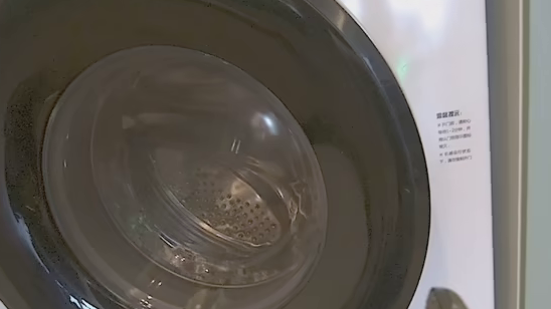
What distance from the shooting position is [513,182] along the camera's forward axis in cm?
47.3

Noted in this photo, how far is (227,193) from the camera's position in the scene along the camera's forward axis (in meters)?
0.53

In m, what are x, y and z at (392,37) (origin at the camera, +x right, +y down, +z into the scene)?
(0.102, -0.102, 0.444)

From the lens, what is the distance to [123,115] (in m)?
0.52

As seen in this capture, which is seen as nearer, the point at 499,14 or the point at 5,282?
the point at 499,14

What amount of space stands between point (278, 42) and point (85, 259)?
33.4 centimetres

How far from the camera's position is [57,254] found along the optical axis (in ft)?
1.85

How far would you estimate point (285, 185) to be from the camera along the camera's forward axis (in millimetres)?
509

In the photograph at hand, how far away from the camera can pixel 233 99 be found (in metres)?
0.49

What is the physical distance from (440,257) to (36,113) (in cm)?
42.8

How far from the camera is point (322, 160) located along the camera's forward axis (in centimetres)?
47.0

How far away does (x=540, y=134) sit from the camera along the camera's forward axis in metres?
0.46

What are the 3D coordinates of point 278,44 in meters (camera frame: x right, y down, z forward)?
(0.002, -0.093, 0.443)

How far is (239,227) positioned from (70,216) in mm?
187

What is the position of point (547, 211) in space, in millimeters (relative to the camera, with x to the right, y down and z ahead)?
(273, 56, 475)

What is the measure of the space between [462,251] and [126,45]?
1.247 ft

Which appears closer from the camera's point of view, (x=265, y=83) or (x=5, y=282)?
(x=265, y=83)

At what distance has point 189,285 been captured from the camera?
572mm

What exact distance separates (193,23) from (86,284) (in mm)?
323

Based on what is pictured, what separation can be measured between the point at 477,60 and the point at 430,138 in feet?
0.26
